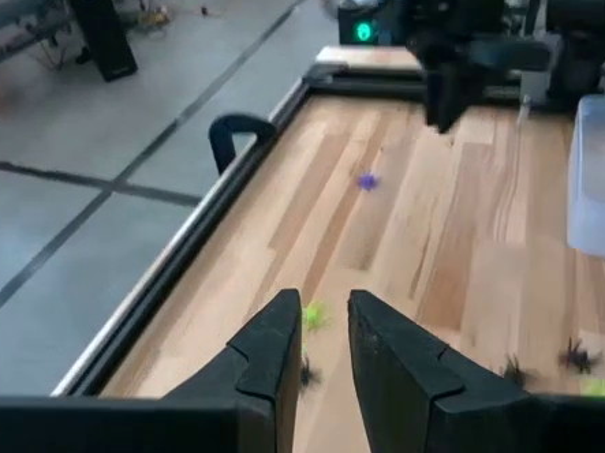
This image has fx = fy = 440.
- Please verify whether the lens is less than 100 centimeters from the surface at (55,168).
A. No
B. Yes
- A. No
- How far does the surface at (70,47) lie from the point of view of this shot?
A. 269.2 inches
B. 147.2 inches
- B. 147.2 inches
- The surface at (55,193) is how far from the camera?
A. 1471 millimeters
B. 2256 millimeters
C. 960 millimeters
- B. 2256 millimeters
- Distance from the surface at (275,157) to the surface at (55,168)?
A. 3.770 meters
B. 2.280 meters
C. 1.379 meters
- B. 2.280 meters
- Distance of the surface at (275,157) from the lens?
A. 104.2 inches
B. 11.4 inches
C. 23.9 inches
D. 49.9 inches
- C. 23.9 inches
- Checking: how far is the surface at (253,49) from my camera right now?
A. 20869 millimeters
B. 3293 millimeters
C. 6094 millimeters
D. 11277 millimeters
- B. 3293 millimeters
